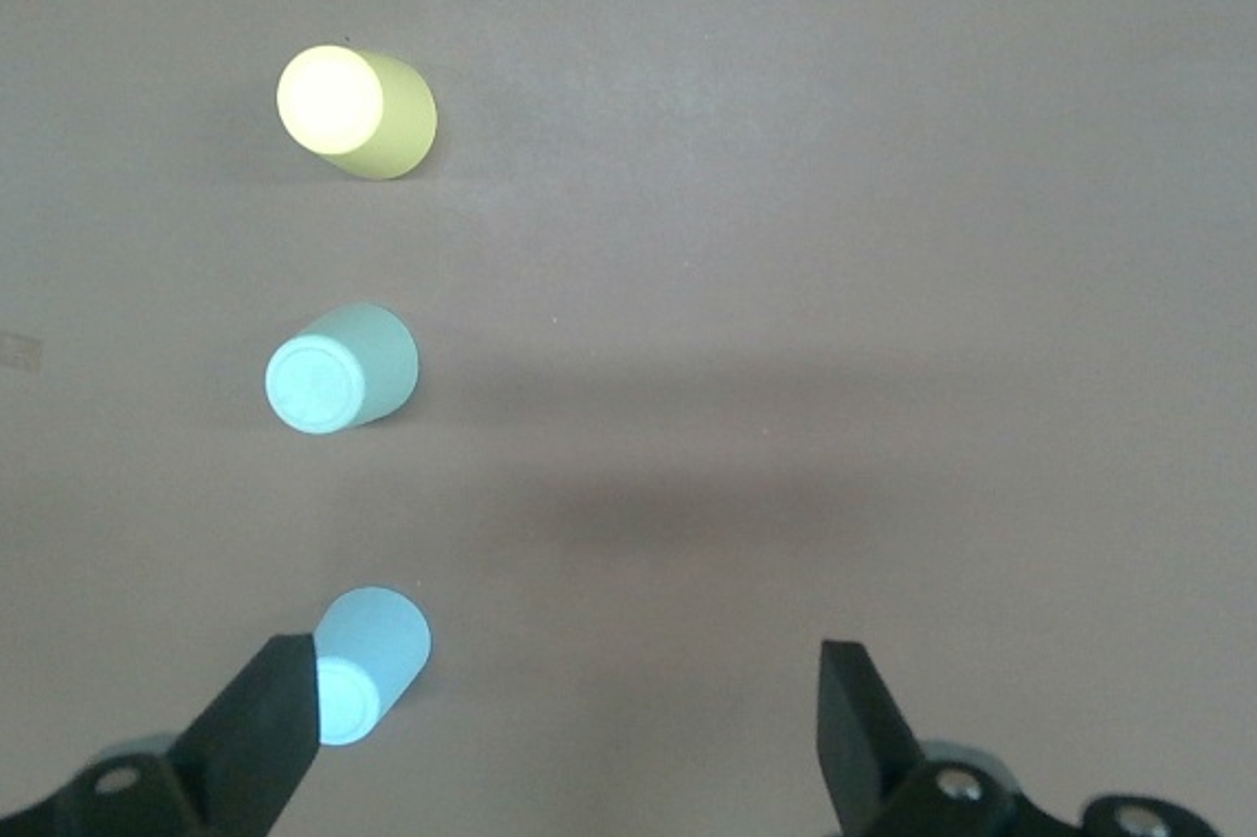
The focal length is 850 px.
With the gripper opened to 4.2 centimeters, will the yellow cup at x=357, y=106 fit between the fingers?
No.

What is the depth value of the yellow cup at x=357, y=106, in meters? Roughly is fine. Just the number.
0.44

